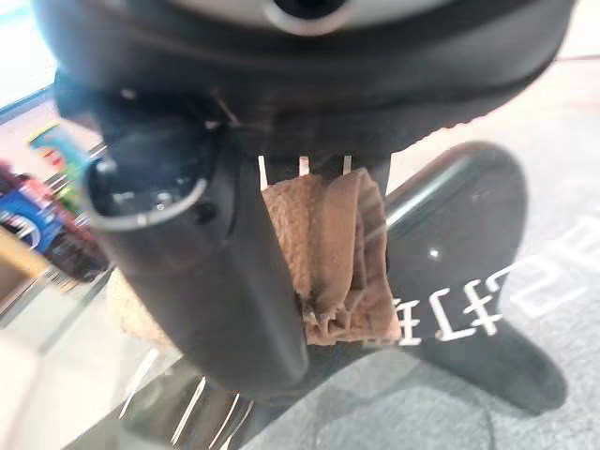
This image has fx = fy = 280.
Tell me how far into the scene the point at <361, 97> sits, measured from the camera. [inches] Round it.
Approximately 2 inches.
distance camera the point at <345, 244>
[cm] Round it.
Around 8 centimetres.
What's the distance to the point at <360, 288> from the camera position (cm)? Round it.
The camera is 9 centimetres from the point at <360, 288>.
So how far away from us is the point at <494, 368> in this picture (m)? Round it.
It's 0.11 metres away.
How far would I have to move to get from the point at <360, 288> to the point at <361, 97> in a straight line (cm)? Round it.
6 centimetres
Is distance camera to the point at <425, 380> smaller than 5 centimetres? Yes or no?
No.
